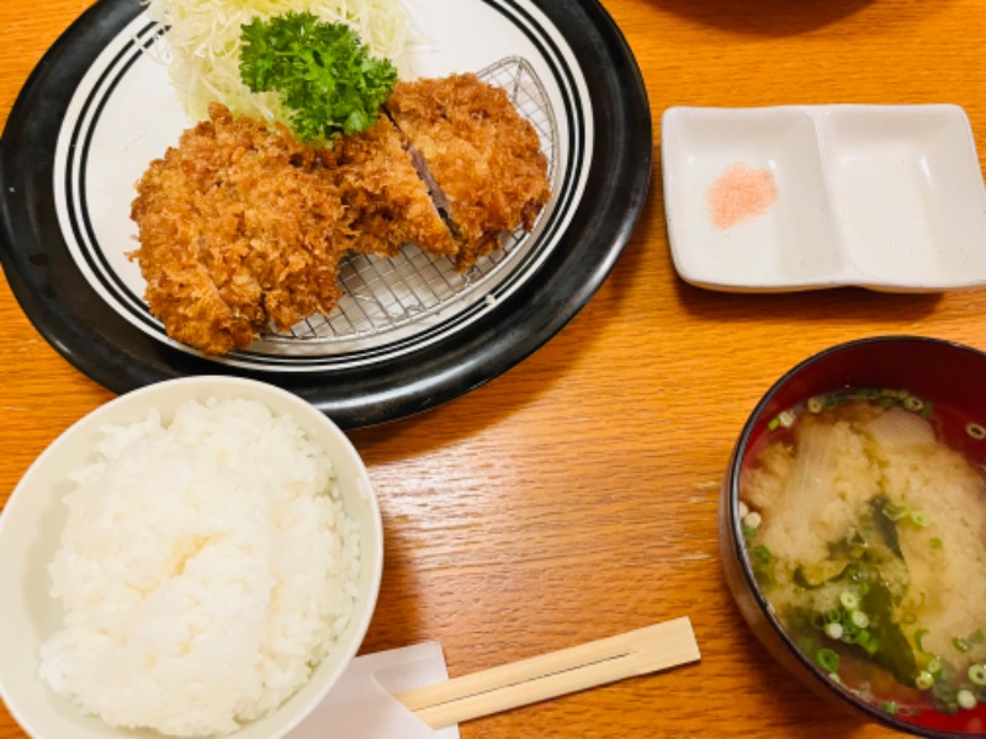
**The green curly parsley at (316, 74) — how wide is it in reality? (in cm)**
I'd estimate 6.0 cm.

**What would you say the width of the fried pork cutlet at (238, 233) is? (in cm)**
Close to 7.9 cm.

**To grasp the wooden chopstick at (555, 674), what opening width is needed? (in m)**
About 0.014 m, judging by the image.

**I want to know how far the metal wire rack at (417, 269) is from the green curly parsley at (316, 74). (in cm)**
~8.4 cm

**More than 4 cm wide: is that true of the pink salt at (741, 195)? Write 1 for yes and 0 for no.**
0

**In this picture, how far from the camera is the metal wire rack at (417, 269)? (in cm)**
Around 45.1 cm.

